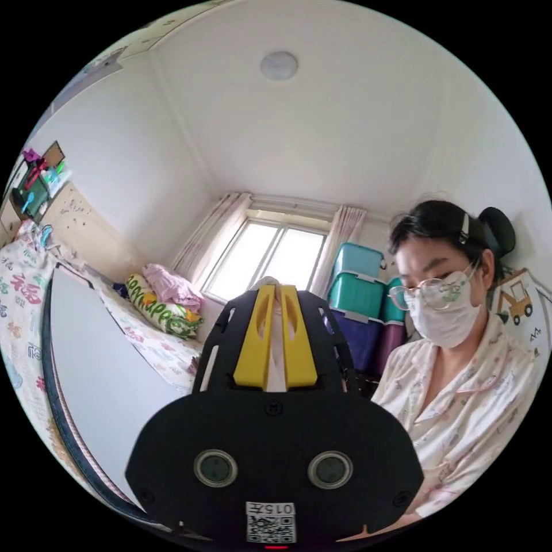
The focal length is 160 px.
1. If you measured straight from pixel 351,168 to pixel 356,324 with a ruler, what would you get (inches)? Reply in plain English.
A straight line from pixel 351,168 to pixel 356,324 would be 153.0 inches long.
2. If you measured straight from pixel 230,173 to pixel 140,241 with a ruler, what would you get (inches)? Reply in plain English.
A straight line from pixel 230,173 to pixel 140,241 would be 160.9 inches long.
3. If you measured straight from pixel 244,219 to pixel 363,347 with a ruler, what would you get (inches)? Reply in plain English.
A straight line from pixel 244,219 to pixel 363,347 would be 245.0 inches long.
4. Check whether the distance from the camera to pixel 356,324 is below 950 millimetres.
nope
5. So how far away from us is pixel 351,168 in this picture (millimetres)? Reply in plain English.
Pixel 351,168 appears at a camera distance of 3375 millimetres.
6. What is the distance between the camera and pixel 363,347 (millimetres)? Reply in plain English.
The range from the camera to pixel 363,347 is 1964 millimetres.
